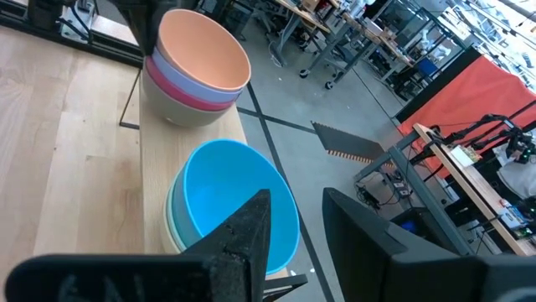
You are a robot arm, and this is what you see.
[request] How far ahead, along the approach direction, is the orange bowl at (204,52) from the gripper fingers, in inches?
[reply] About 14.7 in.
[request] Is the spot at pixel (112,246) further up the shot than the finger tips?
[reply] No.
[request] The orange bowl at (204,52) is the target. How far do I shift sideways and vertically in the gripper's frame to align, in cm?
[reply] Left by 11.4 cm and up by 5.4 cm.
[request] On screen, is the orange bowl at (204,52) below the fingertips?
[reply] No.
